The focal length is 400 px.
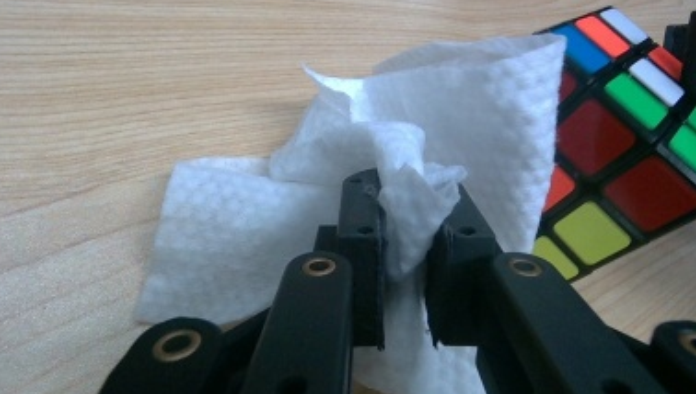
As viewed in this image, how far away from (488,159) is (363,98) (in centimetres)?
3.6

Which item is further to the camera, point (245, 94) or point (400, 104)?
point (245, 94)

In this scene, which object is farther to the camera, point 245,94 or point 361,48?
point 361,48

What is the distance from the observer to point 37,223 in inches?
3.83

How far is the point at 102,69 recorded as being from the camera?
4.88 inches

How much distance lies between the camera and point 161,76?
0.423 ft

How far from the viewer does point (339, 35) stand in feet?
0.542

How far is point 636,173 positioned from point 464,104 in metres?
0.050

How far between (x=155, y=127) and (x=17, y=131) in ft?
0.107

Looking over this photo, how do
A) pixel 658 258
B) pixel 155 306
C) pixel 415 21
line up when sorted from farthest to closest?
pixel 415 21 → pixel 658 258 → pixel 155 306

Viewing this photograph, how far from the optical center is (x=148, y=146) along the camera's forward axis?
11.5 cm

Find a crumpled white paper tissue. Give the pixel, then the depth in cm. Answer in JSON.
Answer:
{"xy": [485, 109], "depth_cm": 8.2}

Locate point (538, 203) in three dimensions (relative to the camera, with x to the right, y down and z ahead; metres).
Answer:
(0.042, 0.001, 0.086)

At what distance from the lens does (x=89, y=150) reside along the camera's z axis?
0.110 m

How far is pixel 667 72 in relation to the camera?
0.095 metres

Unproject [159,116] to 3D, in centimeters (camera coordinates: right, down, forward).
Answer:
(-5.7, -2.4, 12.1)

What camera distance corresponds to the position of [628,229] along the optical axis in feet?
0.334

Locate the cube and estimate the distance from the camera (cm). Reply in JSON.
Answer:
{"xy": [650, 127], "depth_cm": 9.4}

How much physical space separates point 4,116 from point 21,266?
0.144 ft
